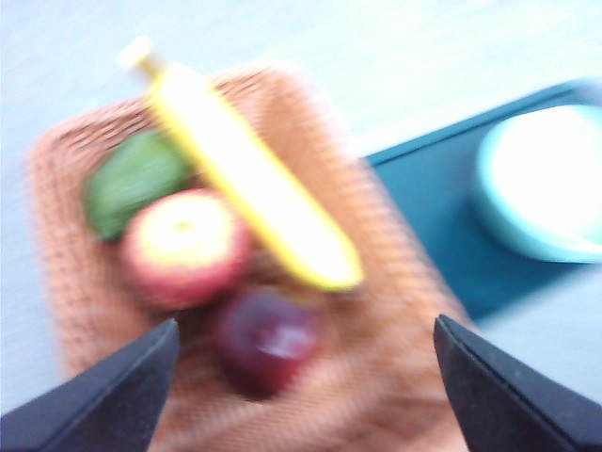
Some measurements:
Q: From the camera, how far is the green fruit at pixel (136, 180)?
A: 274 millimeters
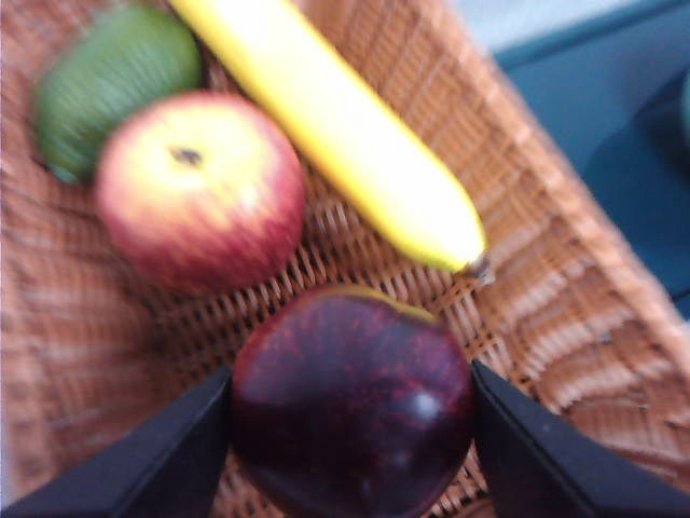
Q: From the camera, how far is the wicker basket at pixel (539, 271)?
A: 181 millimeters
